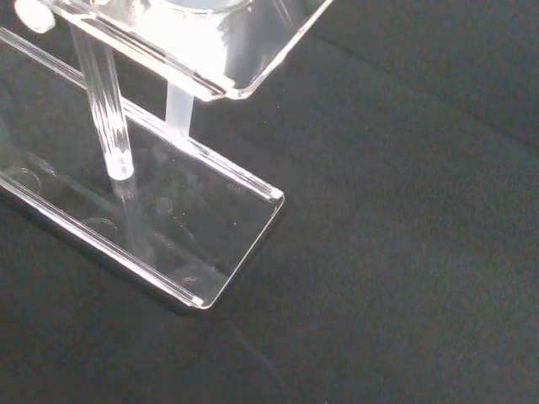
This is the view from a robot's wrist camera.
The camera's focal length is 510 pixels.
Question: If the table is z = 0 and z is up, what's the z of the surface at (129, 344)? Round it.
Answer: Its height is 0 in.

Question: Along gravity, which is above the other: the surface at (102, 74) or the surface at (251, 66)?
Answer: The surface at (251, 66) is higher.

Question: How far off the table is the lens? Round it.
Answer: The camera is at 12 in.

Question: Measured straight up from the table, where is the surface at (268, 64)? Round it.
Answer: Its height is 7 in.

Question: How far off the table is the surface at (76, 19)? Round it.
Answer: Its height is 7 in.

